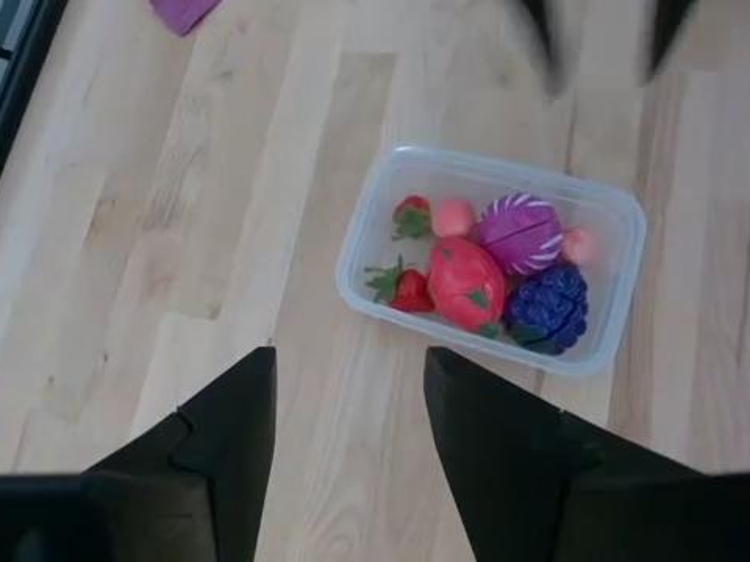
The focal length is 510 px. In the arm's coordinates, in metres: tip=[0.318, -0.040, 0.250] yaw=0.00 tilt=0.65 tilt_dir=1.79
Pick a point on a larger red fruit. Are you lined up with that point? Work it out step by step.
Larger red fruit: at (467, 283)
Where the gripper would land if it went straight down: (386, 413)
Error right in the image: about 0.055 m
Error up in the image: about 0.076 m
Image right, in the arm's axes = (cos(yaw), sin(yaw)) = (cos(0.00), sin(0.00)) = (1.000, 0.000)
Image up, in the arm's axes = (-sin(yaw), cos(yaw)) = (0.000, 1.000)
Move = error right * image right + error up * image up = 0.055 * (1.000, 0.000) + 0.076 * (0.000, 1.000) = (0.055, 0.076) m
Goal = tip + move = (0.318, -0.040) + (0.055, 0.076) = (0.373, 0.036) m
Distance to move = sqrt(0.055^2 + 0.076^2) = 0.094 m
Lined up (within 0.02 m)? 0.094 >= 0.02, so no
